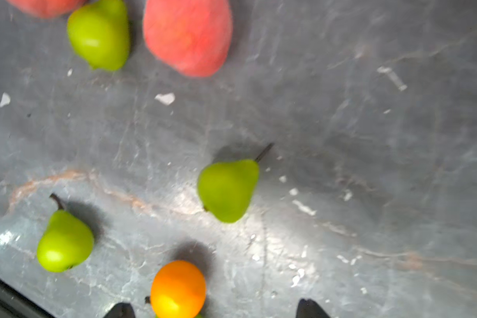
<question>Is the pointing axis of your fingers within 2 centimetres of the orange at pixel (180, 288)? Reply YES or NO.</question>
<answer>NO</answer>
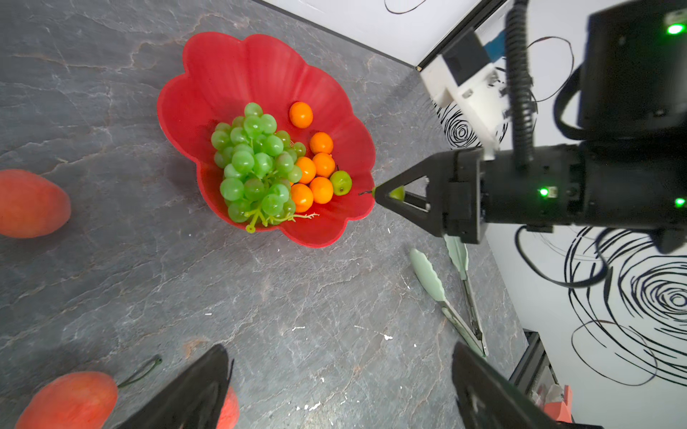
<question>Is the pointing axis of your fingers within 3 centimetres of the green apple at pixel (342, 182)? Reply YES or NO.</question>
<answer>YES</answer>
